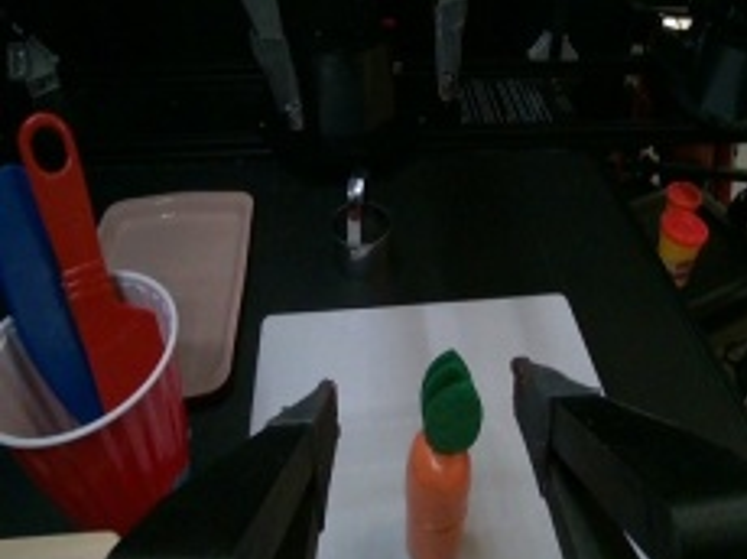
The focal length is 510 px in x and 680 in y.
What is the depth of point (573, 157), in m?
0.614
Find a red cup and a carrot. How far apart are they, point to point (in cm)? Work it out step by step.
Red cup: pixel (108, 472), depth ≈ 25.5 cm
Carrot: pixel (453, 407), depth ≈ 23.5 cm
Offset across the image ≈ 17.5 cm
Depth offset = 25.5 - 23.5 = 2.0 cm
Distance = √(offset across the image² + depth offset²) = √(17.5² + 2.0²) = 17.6 cm
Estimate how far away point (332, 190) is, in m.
0.549
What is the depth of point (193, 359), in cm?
40.1
